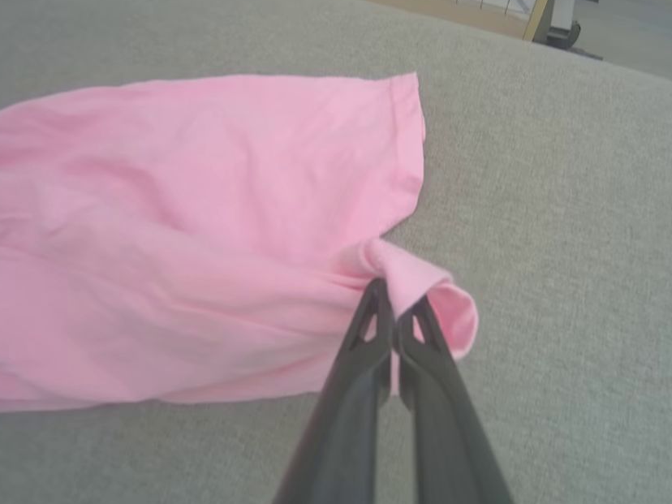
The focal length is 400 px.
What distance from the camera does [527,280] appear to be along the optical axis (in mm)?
221

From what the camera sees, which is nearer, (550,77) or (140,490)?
(140,490)

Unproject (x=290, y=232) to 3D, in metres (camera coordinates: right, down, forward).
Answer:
(-0.025, -0.011, 0.234)

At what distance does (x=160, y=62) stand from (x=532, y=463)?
36.0cm

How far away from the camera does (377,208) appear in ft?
0.776

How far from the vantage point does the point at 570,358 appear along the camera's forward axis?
20.3 centimetres

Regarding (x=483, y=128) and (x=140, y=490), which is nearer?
(x=140, y=490)

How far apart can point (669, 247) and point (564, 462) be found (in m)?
0.147

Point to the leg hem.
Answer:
[439, 303]

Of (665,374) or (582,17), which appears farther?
(582,17)

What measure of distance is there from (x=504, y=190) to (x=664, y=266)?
0.345ft

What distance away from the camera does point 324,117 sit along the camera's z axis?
0.889ft

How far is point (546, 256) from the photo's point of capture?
227 mm

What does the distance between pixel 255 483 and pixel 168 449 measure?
0.048 metres

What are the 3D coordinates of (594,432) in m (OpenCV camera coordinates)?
(0.130, 0.092, 0.188)

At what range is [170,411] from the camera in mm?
215

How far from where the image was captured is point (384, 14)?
0.336 m

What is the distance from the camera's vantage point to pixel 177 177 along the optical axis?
25.1 cm
